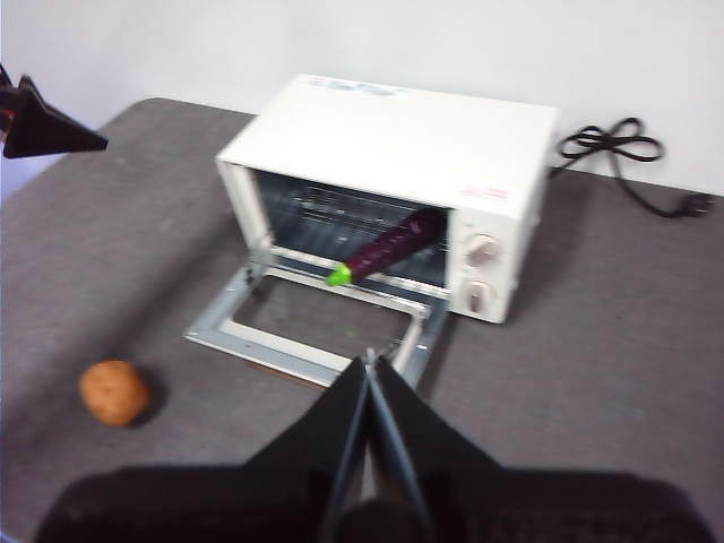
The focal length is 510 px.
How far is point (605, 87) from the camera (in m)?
0.734
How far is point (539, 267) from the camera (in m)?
0.714
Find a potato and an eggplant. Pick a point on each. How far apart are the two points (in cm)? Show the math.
Potato: pixel (114, 393), depth ≈ 57.2 cm
Eggplant: pixel (421, 229), depth ≈ 60.9 cm
Difference across the image ≈ 39.3 cm
Depth difference = 60.9 - 57.2 = 3.7 cm
Straight-line distance = √(difference across the image² + depth difference²) = √(39.3² + 3.7²) = 39.5 cm
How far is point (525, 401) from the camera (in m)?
0.583
